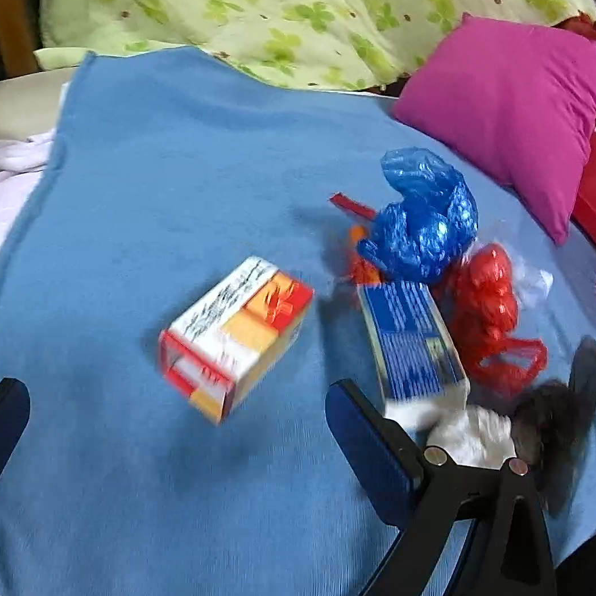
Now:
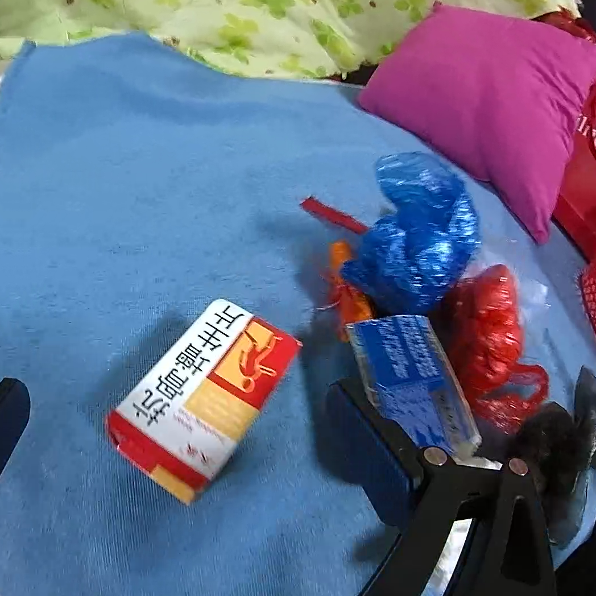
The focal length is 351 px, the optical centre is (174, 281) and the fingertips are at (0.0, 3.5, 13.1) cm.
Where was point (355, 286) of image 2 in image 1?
[369, 261]
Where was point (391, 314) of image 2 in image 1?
[396, 281]
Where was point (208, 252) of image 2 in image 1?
[249, 233]
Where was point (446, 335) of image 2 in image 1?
[446, 305]
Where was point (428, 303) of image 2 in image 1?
[428, 275]
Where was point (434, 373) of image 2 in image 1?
[430, 329]
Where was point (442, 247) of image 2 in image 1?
[439, 226]
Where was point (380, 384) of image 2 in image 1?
[381, 330]
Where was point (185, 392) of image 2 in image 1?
[223, 317]
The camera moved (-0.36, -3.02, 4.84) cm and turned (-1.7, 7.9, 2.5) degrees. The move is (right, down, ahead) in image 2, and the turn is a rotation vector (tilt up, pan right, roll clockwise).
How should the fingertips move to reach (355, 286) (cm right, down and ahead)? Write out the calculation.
Match in image 1: (369, 261)
Lens distortion: too large to triangulate
Depth: about 19.6 cm
Right of the camera: about 11.2 cm
Down from the camera: about 0.3 cm
Offset = (right, down, depth) - fingertips = (11.2, 0.3, 19.6) - (0.0, 3.5, 13.1) = (11.2, -3.2, 6.5) cm
Between the fingers? no
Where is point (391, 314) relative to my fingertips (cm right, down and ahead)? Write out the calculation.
Match in image 1: (396, 281)
Lens distortion: too large to triangulate
Depth: about 18.1 cm
Right of the camera: about 13.0 cm
Down from the camera: about 2.0 cm
Offset = (right, down, depth) - fingertips = (13.0, 2.0, 18.1) - (0.0, 3.5, 13.1) = (13.0, -1.5, 5.0) cm
Between the fingers? no
